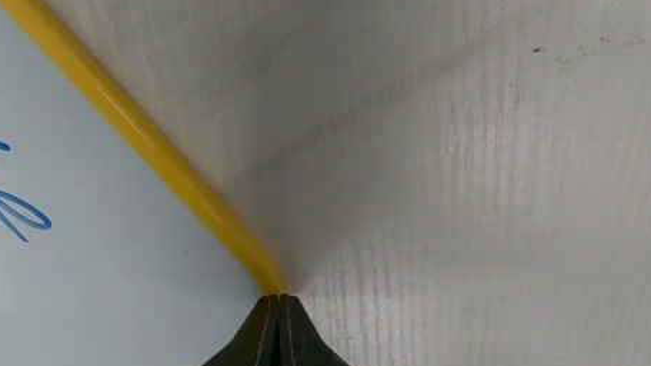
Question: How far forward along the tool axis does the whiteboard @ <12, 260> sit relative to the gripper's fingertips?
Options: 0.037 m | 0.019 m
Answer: 0.019 m

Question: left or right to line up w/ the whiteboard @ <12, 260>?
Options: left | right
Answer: left

